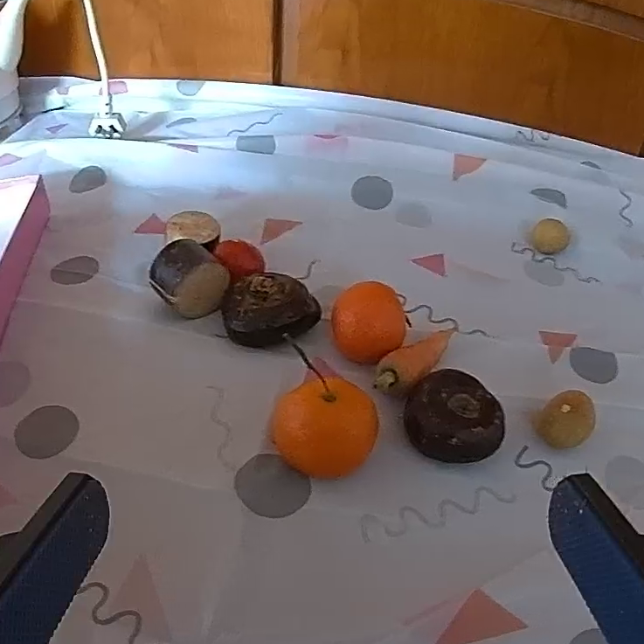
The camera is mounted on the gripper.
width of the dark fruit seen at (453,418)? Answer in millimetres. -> Approximately 42 mm
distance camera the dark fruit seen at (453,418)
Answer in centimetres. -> Approximately 20.6 cm
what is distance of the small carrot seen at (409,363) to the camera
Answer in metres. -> Approximately 0.229 m
